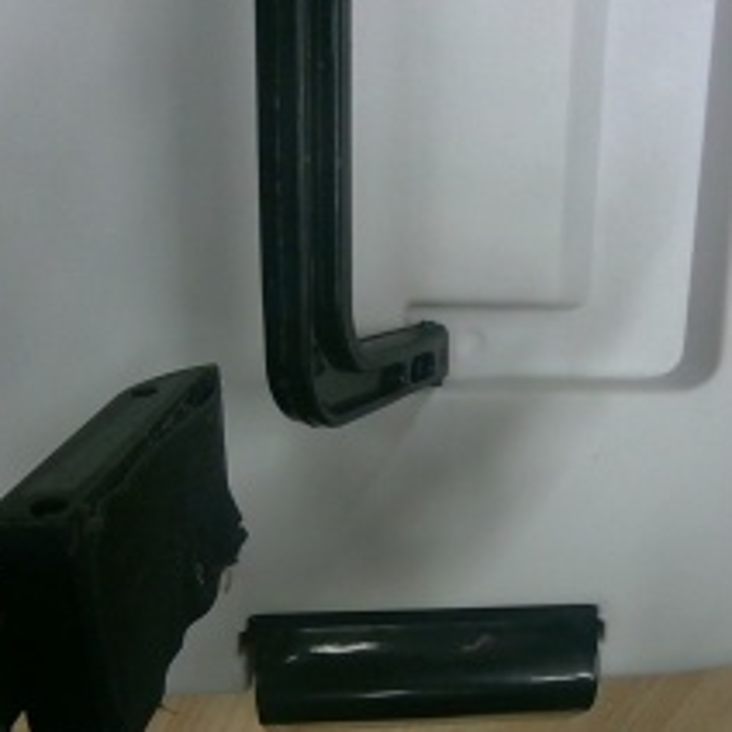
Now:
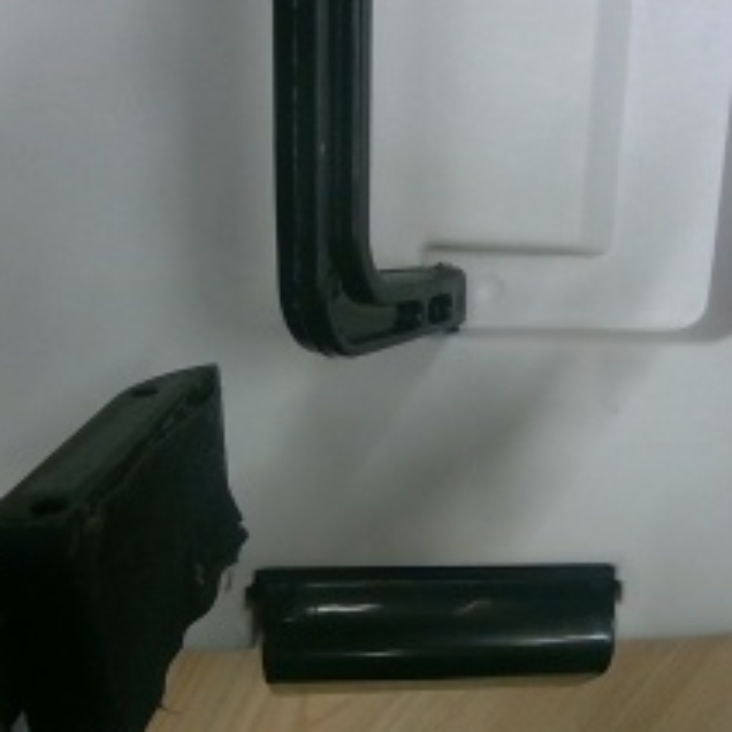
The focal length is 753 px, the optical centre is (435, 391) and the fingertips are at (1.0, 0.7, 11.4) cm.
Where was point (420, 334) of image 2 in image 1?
[404, 393]
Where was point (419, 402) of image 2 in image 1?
[406, 454]
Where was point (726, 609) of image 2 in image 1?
[707, 645]
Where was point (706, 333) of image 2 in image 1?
[683, 380]
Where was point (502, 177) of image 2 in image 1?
[481, 237]
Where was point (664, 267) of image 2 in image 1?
[641, 316]
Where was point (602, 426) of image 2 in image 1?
[585, 472]
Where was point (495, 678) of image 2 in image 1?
[483, 716]
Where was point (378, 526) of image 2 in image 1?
[370, 572]
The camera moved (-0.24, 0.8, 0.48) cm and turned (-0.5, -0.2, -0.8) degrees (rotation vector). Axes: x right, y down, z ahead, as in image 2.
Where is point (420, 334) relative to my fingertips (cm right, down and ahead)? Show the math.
Match in image 1: (404, 393)
Lens distortion: small
Without the rotation = (404, 393) rotated by (0.5, 0.2, 0.8) degrees = (407, 386)
Shift in y = 386 - 334 = 52 px
Pixels from centre = 386 - 391 = -5 px
Depth = (focal length * move down - pixels from centre * move ahead) / shift = (753 * 0.8 - (-5) * 0.48) / 52 = (602.4 - (-2.4)) / 52 = 604.8 / 52 = 11.6 cm
Right of the camera = (x - centre x) * depth / focal length = (420 - 435) * 11.6 / 753 = -0.2 cm
Down from the camera = (y - centre y) * depth / focal length = (334 - 391) * 11.6 / 753 = -0.9 cm
Offset = (right, down, depth) - fingertips = (-0.2, -0.9, 11.6) - (1.0, 0.7, 11.4) = (-1.2, -1.6, 0.2) cm
Between the fingers? maybe
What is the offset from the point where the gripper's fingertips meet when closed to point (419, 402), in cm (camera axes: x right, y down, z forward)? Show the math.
Match in image 1: (406, 454)
Lens distortion: small
Without the rotation = (406, 454) rotated by (0.5, 0.2, 0.8) degrees = (408, 447)
Shift in y = 447 - 402 = 45 px
Pixels from centre = 447 - 391 = 56 px
Depth = (focal length * move down - pixels from centre * move ahead) / shift = (753 * 0.8 - 56 * 0.48) / 45 = (602.4 - 26.88) / 45 = 575.52 / 45 = 12.8 cm
Right of the camera = (x - centre x) * depth / focal length = (419 - 435) * 12.8 / 753 = -0.3 cm
Down from the camera = (y - centre y) * depth / focal length = (402 - 391) * 12.8 / 753 = 0.2 cm
Offset = (right, down, depth) - fingertips = (-0.3, 0.2, 12.8) - (1.0, 0.7, 11.4) = (-1.3, -0.5, 1.4) cm
Between the fingers? no
